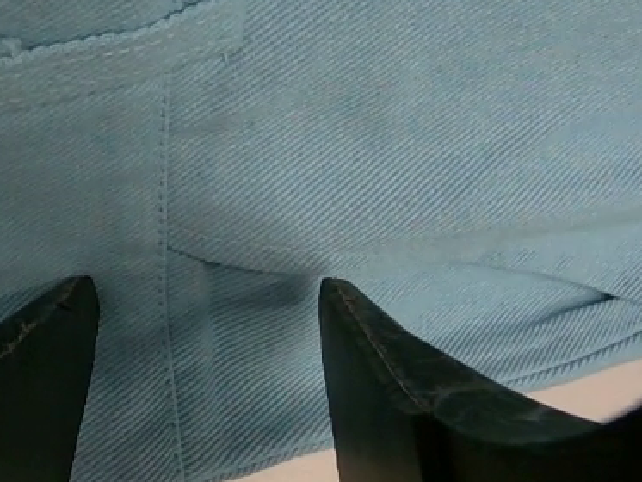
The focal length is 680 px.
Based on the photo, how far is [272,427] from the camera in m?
0.166

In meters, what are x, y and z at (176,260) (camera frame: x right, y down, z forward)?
(-0.032, 0.004, 0.147)

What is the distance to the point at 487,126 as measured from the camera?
0.515ft

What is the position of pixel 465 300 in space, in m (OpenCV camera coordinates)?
(0.039, 0.016, 0.190)

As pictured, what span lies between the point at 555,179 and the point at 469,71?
0.041 metres

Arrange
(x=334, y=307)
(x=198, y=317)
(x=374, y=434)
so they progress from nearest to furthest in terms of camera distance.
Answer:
(x=374, y=434)
(x=334, y=307)
(x=198, y=317)

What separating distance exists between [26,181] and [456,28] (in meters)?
0.091

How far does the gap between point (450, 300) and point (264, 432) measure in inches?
2.43

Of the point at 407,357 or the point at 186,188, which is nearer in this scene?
the point at 407,357

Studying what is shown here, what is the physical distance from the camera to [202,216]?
142 mm

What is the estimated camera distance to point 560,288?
7.93 inches

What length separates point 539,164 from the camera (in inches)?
6.63

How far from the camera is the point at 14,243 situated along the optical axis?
128 millimetres

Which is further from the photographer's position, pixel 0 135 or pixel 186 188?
pixel 186 188

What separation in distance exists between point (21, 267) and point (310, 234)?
62mm

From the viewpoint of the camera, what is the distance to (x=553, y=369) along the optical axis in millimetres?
204

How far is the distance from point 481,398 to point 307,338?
0.086 m

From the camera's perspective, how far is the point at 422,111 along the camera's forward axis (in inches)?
5.85

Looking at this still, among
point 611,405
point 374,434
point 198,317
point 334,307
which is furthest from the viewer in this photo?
point 611,405

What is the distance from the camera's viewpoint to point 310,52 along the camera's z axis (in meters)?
0.131

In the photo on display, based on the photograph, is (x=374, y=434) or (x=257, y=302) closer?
(x=374, y=434)

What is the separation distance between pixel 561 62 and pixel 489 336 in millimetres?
78

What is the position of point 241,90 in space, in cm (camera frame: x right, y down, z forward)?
(-1.5, -2.9, 12.9)
